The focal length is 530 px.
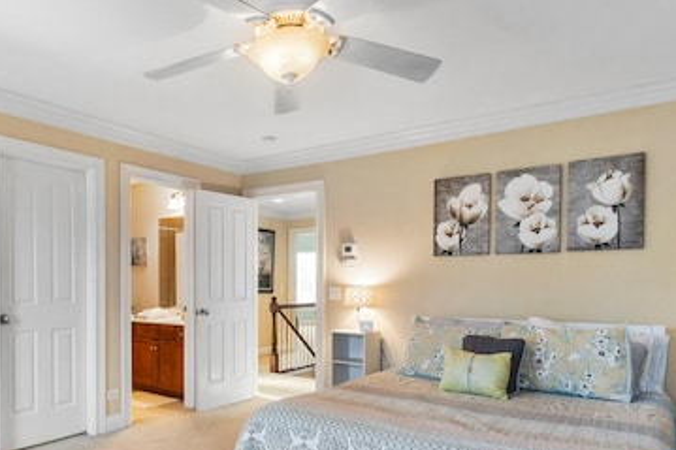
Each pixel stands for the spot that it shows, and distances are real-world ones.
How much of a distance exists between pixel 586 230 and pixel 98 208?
11.6 ft

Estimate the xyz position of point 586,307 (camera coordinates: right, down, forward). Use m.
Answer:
(1.64, 0.58, 4.00)

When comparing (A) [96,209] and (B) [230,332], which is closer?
(A) [96,209]

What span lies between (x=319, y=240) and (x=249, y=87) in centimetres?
197

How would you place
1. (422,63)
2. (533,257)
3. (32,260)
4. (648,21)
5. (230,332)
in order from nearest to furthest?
1. (422,63)
2. (648,21)
3. (32,260)
4. (533,257)
5. (230,332)

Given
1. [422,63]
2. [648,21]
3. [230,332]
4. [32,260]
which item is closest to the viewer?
[422,63]

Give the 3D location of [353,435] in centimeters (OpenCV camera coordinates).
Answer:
(5, 91, 229)

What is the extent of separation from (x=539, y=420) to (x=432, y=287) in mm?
1974

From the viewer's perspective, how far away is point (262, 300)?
803cm

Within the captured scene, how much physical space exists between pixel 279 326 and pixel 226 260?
110 inches

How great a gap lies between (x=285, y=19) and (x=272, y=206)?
19.0ft

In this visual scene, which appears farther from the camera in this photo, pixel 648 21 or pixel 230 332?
pixel 230 332

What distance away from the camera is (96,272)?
3884mm

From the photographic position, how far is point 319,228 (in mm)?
5086

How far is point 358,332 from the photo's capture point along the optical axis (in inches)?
185

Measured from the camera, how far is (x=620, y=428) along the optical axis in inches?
100

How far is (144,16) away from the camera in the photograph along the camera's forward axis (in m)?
2.42

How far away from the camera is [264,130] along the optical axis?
4408 mm

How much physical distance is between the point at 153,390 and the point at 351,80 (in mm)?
3769

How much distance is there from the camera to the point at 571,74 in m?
3.56

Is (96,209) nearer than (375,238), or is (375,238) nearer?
(96,209)

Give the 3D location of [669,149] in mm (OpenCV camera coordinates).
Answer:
(2017, -451, 3867)

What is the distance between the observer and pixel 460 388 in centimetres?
313
